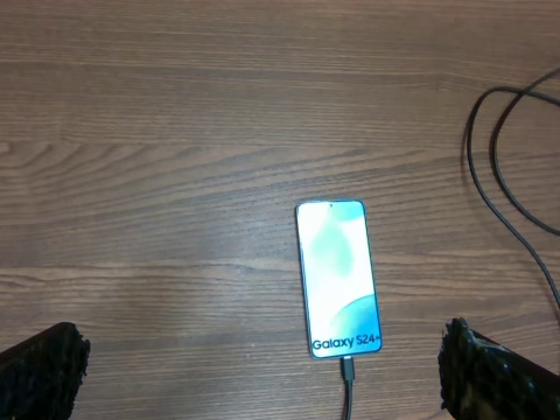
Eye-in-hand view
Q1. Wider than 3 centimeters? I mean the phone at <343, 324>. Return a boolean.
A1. true

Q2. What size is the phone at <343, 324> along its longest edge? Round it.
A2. 16 centimeters

